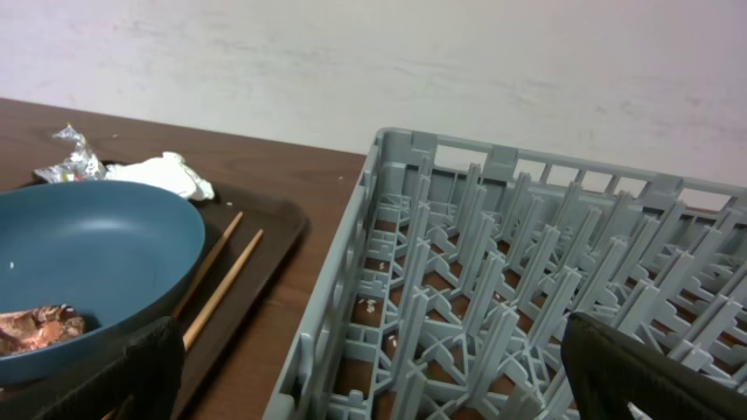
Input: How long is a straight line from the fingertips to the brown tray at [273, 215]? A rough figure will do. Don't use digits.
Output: Fourteen inches
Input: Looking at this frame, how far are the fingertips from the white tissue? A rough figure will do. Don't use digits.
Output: Sixteen inches
